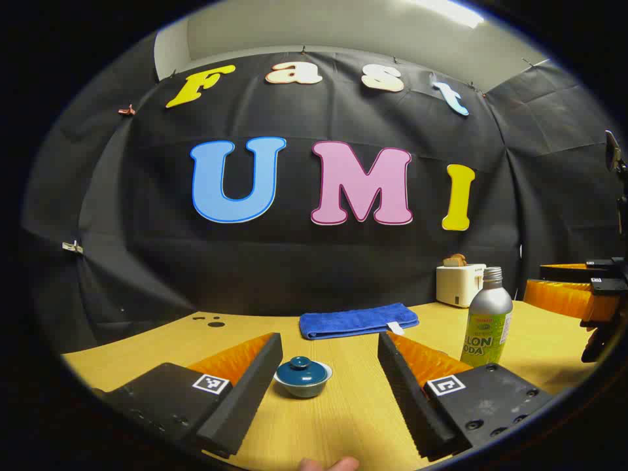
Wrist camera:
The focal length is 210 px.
In this image, the depth of the teacup near (x=303, y=379) is roughly 20.5 centimetres.
Judging by eye, the point at (x=332, y=142) is 71.2 centimetres from the camera.
The direct distance between the teacup near (x=303, y=379) and the point at (x=172, y=223) works out to 71.8 centimetres.
The depth of the point at (x=166, y=250) exceeds that of the point at (x=494, y=298) by 48.3 centimetres.
Measured from the camera, the point at (x=172, y=223) is 64.9 centimetres away.
The distance of the point at (x=298, y=238) from the point at (x=166, y=250) is about 50.9 centimetres.
